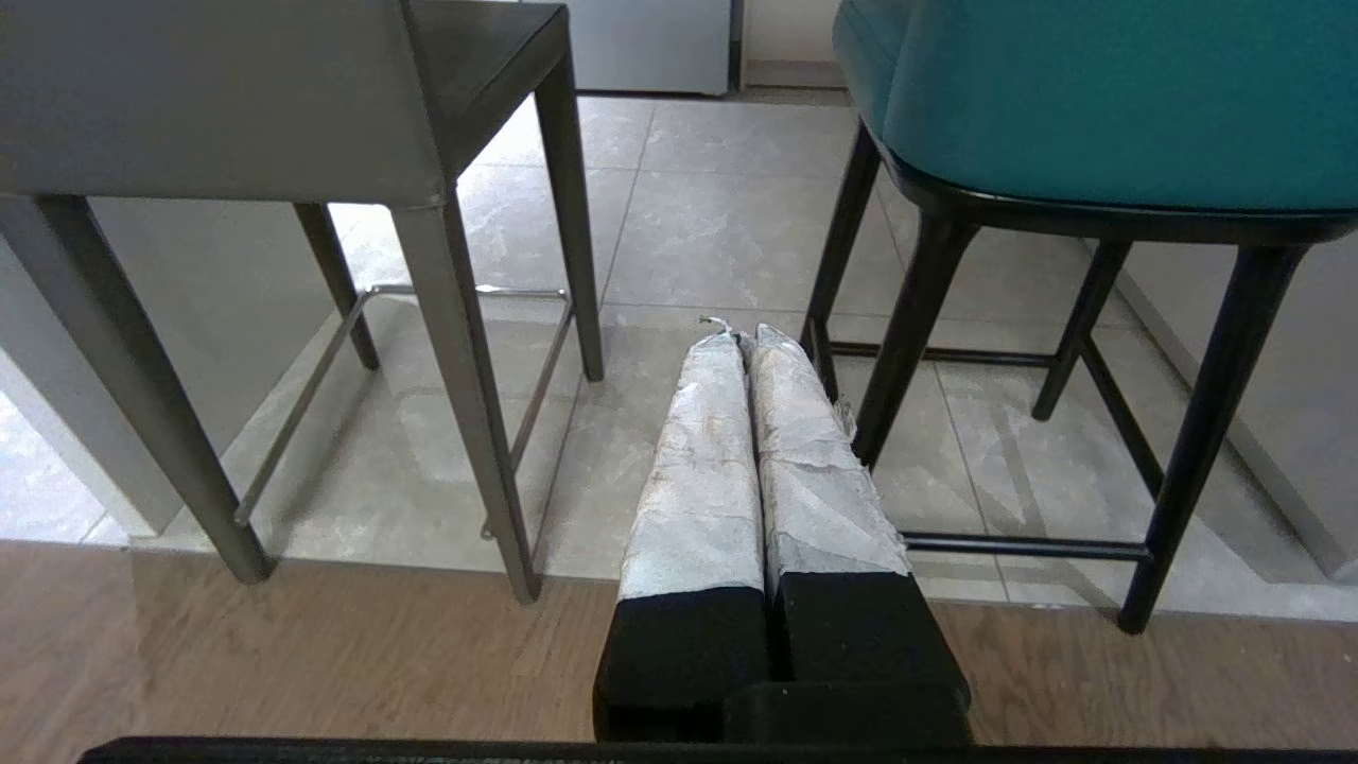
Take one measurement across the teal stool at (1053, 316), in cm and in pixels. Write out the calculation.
Real size ≈ 52.2 cm
Endpoints: (806, 316), (1273, 316)
Size in pixels = 1273 - 806 = 467 px
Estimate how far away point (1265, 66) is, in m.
0.405
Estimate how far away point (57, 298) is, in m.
0.585
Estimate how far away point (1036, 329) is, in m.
1.276
